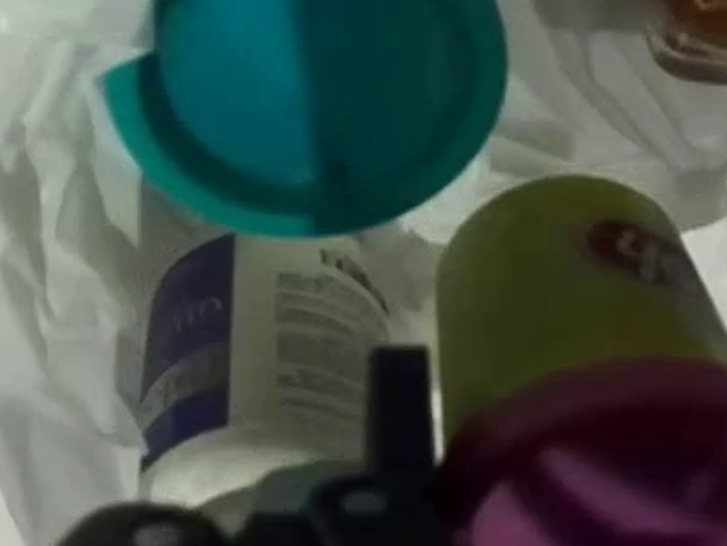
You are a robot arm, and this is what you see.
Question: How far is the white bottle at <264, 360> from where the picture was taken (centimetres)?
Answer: 22.1 centimetres

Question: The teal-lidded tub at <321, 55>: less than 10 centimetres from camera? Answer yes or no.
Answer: No

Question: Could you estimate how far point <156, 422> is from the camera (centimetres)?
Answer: 21.4 centimetres

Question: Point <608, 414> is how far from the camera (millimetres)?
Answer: 135 millimetres

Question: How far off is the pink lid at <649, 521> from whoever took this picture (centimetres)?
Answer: 13.6 centimetres

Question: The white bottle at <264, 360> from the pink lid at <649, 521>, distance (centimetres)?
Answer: 9.6 centimetres

